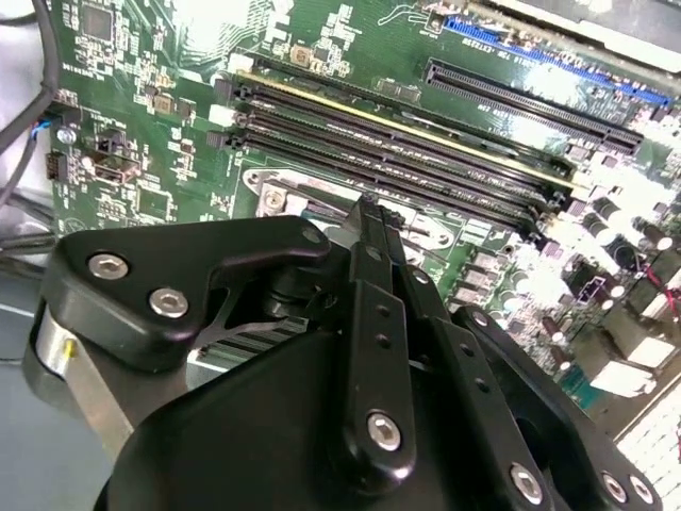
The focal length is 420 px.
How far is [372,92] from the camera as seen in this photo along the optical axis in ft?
0.564

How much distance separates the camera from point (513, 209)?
0.189 m

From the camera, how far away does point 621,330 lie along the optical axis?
20.3 centimetres

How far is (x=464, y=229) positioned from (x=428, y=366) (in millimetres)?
119

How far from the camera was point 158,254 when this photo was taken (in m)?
0.080

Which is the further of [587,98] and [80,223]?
[80,223]

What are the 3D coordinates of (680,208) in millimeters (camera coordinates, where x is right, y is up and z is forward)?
(152, 20, 186)

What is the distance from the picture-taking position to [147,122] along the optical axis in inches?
7.35

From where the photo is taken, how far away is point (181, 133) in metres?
0.188

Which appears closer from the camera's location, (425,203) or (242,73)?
(242,73)

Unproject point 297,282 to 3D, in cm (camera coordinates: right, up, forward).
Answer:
(-1.0, -0.7, 10.6)

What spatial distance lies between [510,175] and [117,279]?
0.162 m

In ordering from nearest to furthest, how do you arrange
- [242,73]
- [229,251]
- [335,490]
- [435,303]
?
1. [335,490]
2. [229,251]
3. [435,303]
4. [242,73]

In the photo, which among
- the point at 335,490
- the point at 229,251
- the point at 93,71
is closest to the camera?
the point at 335,490

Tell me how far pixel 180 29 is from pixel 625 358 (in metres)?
0.244

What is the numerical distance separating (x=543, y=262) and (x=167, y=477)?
19.7cm

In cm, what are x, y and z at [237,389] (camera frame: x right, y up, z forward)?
(-1.6, -2.1, 6.7)

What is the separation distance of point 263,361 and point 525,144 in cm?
15.3

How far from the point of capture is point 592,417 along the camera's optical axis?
0.227 m

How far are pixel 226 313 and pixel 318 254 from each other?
27 millimetres

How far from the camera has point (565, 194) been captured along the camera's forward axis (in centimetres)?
17.6

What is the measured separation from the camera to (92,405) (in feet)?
0.228

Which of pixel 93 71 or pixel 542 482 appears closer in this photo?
pixel 542 482
